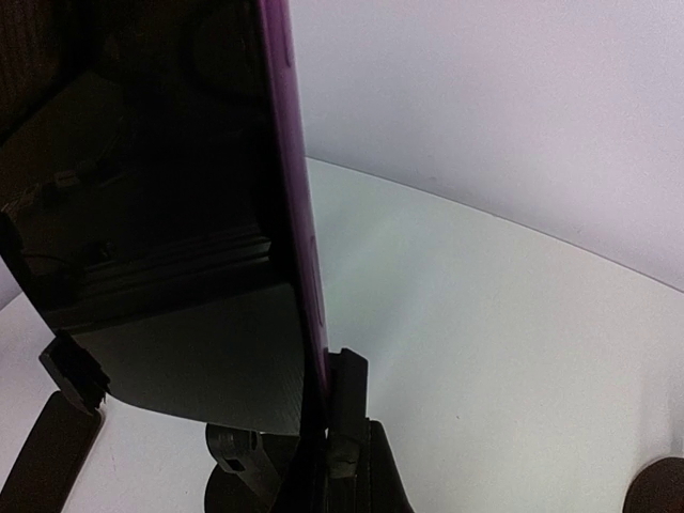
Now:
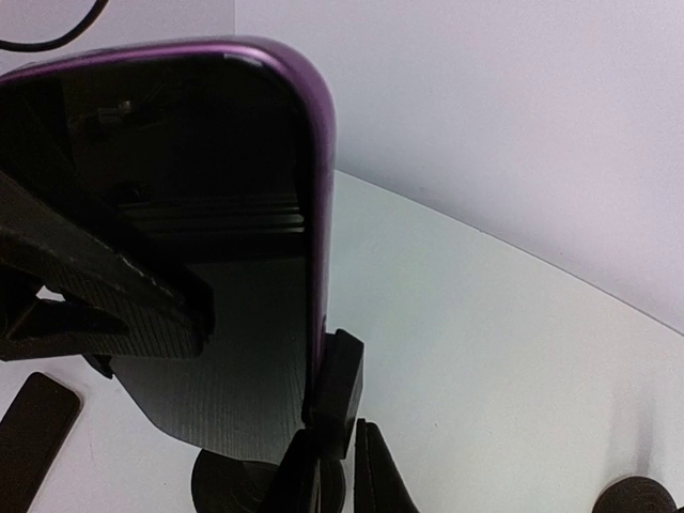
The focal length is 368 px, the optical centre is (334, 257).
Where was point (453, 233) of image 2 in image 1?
[467, 220]
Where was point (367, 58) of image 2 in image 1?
[362, 52]
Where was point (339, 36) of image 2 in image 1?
[332, 34]
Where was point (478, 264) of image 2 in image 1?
[494, 250]
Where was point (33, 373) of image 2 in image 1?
[54, 393]
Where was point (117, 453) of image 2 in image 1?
[139, 465]
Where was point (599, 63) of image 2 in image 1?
[595, 31]
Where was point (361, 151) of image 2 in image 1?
[368, 146]
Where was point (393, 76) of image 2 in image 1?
[391, 68]
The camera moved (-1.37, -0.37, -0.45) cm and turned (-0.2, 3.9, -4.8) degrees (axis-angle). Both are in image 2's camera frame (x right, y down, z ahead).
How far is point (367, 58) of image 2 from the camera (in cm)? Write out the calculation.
In image 1: (362, 52)
Lens distortion: too large to triangulate
Depth ≈ 47.1 cm
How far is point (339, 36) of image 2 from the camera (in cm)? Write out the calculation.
In image 1: (332, 34)
Lens distortion: too large to triangulate
Depth ≈ 47.4 cm
